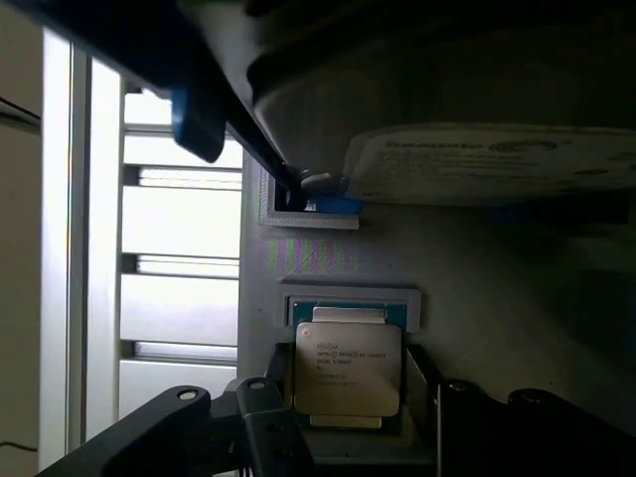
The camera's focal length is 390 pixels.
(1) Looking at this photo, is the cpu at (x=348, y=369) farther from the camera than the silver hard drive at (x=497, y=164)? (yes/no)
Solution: yes
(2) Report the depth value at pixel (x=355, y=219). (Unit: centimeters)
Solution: Around 12.3 cm.
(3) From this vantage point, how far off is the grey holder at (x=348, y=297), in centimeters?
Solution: About 15.4 cm.
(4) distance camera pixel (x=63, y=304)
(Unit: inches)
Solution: Roughly 6.8 in.
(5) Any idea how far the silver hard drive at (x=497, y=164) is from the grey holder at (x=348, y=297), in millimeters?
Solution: Roughly 98 mm.
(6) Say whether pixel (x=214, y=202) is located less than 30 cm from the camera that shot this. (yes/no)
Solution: yes
